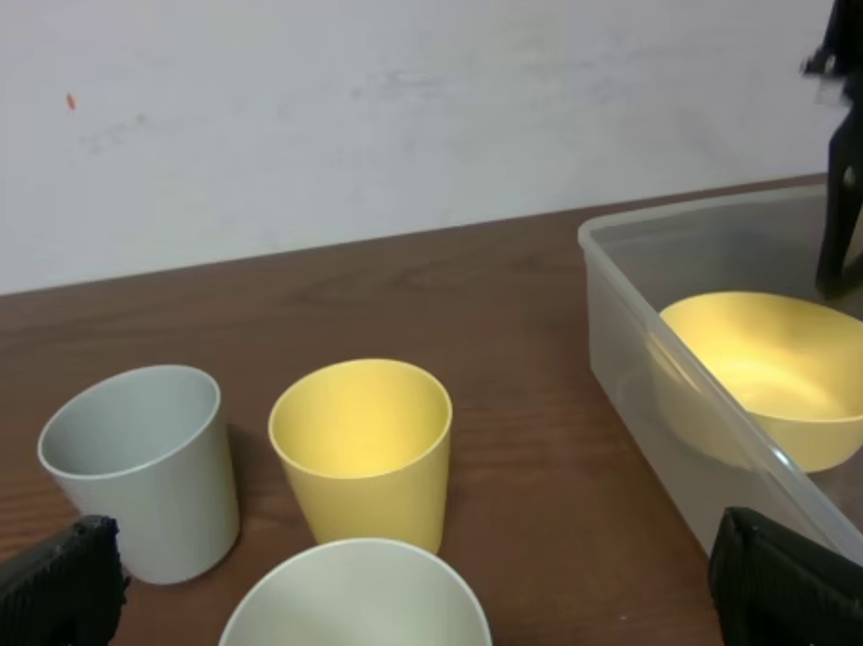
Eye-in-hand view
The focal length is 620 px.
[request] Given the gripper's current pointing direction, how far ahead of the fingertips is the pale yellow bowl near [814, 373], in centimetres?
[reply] 22.6 cm from the fingertips.
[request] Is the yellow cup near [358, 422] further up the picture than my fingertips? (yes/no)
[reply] Yes.
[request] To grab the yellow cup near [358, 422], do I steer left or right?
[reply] Left, as far as I can tell.
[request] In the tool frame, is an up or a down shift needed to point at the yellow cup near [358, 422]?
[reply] To aim directly at the yellow cup near [358, 422], the end effector must shift, in its own frame, down.
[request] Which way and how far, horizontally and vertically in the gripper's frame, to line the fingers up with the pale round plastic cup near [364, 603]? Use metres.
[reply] It's 0.013 m to the left and 0.107 m down in the gripper's frame.
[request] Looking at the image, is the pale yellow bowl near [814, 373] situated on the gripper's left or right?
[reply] Hmm, right.
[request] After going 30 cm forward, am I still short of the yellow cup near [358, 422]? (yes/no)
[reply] no
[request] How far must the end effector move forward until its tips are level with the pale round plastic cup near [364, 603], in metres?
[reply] Roughly 0.078 m ahead of the tips.
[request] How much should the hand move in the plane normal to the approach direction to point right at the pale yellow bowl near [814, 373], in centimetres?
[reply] To line the gripper up with the pale yellow bowl near [814, 373] in its own frame, it should move 23.0 cm to the right and 10.2 cm down.
